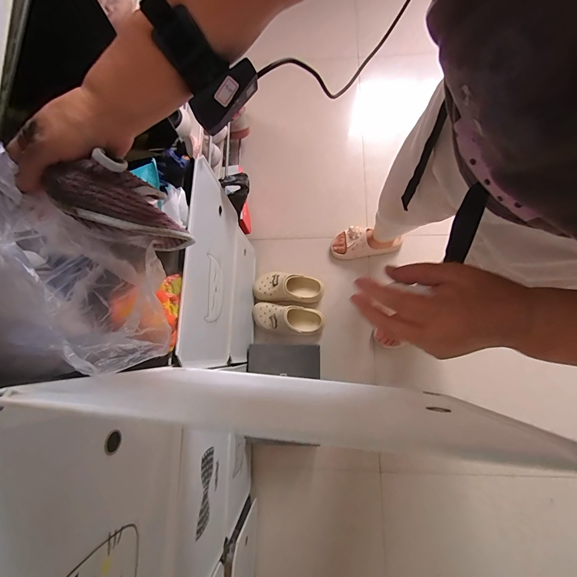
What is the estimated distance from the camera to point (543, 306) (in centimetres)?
23.0

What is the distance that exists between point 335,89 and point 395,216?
96.1 cm

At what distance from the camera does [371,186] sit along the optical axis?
1237 mm

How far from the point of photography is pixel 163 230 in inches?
12.98

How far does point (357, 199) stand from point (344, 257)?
0.261 metres

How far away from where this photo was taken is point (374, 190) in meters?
1.239

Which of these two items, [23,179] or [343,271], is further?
[343,271]

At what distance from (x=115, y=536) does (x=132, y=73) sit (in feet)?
1.489

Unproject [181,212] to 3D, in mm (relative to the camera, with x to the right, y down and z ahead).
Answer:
(-184, -131, 541)

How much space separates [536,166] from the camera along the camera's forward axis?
22.9cm

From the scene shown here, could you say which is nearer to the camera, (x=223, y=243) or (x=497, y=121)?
(x=497, y=121)

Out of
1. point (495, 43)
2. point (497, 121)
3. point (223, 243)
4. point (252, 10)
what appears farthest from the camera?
point (223, 243)

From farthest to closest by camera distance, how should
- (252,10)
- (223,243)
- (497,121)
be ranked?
1. (223,243)
2. (252,10)
3. (497,121)

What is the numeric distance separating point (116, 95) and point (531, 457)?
15.63 inches

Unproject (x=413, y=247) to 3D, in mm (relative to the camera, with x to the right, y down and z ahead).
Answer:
(448, -146, 1125)

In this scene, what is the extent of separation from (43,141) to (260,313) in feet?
2.821

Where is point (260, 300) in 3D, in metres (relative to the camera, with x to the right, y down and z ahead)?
(-0.101, 0.042, 1.134)

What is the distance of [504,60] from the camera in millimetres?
199

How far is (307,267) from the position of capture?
1.180 m

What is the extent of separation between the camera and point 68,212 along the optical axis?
286 millimetres

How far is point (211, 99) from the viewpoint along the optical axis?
29.0 centimetres

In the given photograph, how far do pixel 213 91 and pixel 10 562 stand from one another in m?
0.405

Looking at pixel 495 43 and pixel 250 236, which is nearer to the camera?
pixel 495 43
